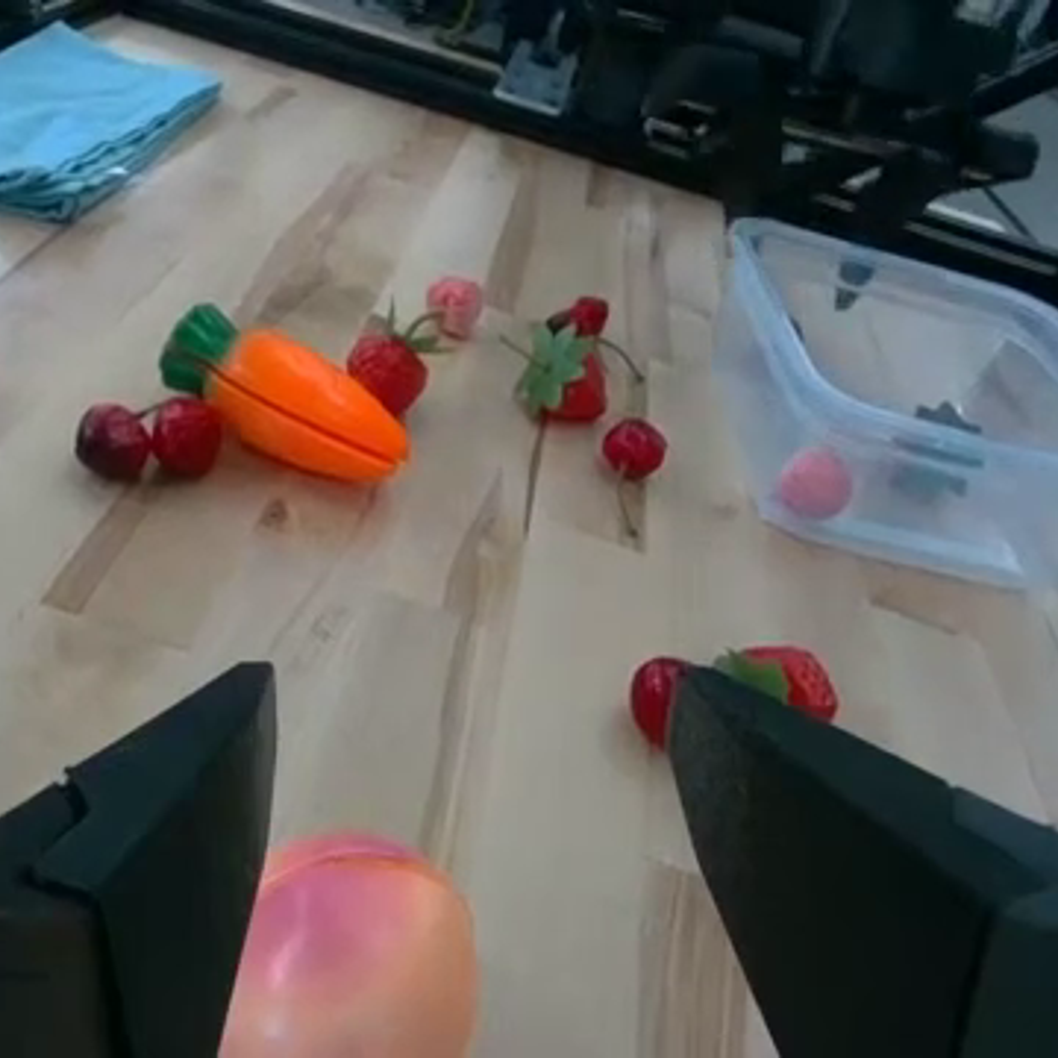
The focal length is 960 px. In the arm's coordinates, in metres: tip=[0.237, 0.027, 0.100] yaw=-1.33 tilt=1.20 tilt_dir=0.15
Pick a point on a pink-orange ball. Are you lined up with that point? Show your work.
Pink-orange ball: at (345, 938)
Where the gripper would land if lowered vertically: (326, 1042)
Offset right in the image: about 0.002 m
Offset up in the image: about 0.017 m
Image right, in the arm's axes = (cos(yaw), sin(yaw)) = (cos(-1.33), sin(-1.33)) = (0.238, -0.971)
Image up, in the arm's axes = (-sin(yaw), cos(yaw)) = (0.971, 0.238)
Move = offset right * image right + offset up * image up = 0.002 * (0.238, -0.971) + 0.017 * (0.971, 0.238) = (0.017, 0.002) m
Target = tip + move = (0.237, 0.027) + (0.017, 0.002) = (0.254, 0.029) m
Distance to move = sqrt(0.017^2 + 0.002^2) = 0.017 m
Lined up (within 0.02 m)? 0.017 < 0.02, so yes
